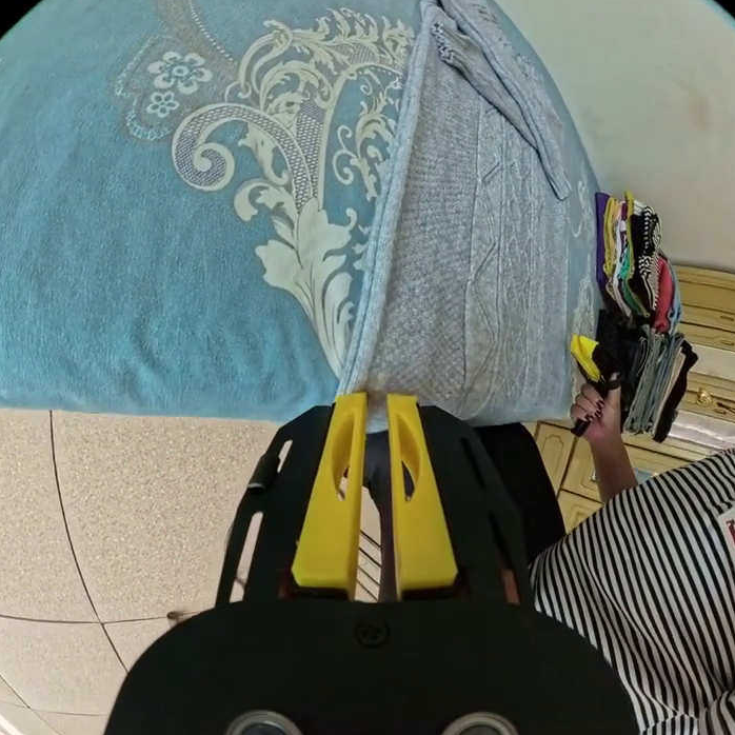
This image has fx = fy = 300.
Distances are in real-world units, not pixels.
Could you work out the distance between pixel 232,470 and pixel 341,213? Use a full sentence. Pixel 341,213 lies at a distance from pixel 232,470 of about 0.646 m.
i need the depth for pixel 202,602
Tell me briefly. The camera sees pixel 202,602 at a depth of 0.569 m.
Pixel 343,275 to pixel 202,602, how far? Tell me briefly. The 3D distance between pixel 343,275 and pixel 202,602 comes to 0.907 m.
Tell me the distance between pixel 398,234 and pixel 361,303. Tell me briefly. The distance separating pixel 398,234 and pixel 361,303 is roughly 0.059 m.
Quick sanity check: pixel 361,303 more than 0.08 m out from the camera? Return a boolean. True
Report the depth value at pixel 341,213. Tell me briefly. Measured from the camera, pixel 341,213 is 0.179 m away.
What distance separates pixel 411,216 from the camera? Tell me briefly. The depth of pixel 411,216 is 0.203 m.
